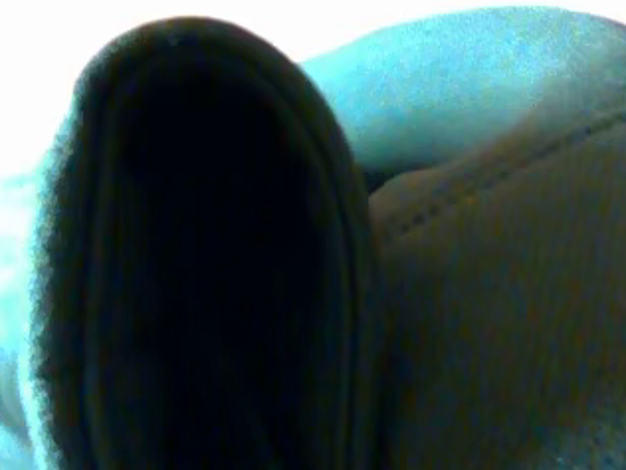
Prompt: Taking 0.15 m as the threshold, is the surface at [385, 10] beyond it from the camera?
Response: yes

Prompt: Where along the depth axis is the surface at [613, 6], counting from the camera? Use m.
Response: Estimated at 0.165 m.

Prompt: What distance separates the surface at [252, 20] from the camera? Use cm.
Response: Depth: 26.7 cm.

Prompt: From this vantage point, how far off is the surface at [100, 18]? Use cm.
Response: 35.1 cm from the camera.

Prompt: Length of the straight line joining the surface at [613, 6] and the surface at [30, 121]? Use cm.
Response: It comes to 35.2 cm.

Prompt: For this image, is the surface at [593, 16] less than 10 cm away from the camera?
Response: no

